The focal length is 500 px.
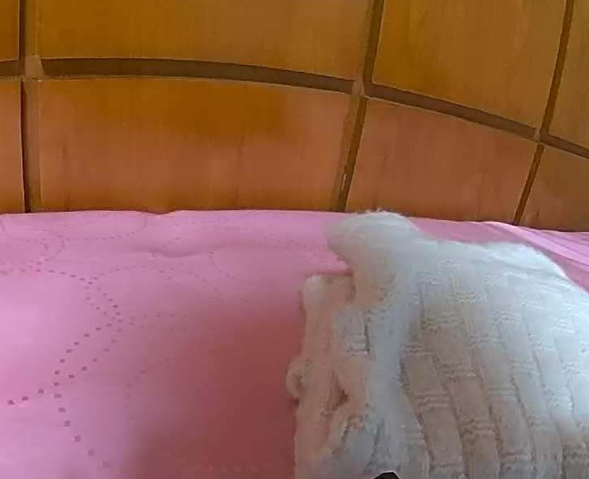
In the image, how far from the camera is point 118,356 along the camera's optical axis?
0.294 metres

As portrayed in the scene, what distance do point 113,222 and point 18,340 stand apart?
247mm

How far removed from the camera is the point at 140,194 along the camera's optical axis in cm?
59.7

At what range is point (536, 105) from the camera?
0.790 metres

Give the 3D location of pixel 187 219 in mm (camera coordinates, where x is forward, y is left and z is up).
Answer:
(558, 118, 23)

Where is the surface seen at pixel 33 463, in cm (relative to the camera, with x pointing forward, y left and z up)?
(20.6, 12.6, -10.9)

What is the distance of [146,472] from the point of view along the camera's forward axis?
22.2 centimetres

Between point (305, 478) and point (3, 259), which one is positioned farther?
point (3, 259)

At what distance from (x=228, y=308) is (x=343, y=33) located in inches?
16.32

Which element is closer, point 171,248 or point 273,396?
point 273,396

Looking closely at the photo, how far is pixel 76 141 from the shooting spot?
0.535m

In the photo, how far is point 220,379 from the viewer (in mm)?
300

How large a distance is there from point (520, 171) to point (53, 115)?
0.741 meters

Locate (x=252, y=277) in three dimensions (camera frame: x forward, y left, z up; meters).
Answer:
(0.431, 0.036, -0.032)

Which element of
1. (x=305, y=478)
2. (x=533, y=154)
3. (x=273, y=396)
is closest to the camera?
(x=305, y=478)

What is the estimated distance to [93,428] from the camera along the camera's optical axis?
237 mm

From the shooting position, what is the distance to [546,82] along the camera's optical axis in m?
0.778

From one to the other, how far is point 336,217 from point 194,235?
218 mm

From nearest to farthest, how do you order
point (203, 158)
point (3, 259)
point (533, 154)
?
point (3, 259), point (203, 158), point (533, 154)

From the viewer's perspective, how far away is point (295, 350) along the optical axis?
13.69 inches

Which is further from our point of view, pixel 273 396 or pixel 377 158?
pixel 377 158

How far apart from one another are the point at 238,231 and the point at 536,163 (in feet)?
1.992

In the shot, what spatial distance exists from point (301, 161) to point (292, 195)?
0.161 feet
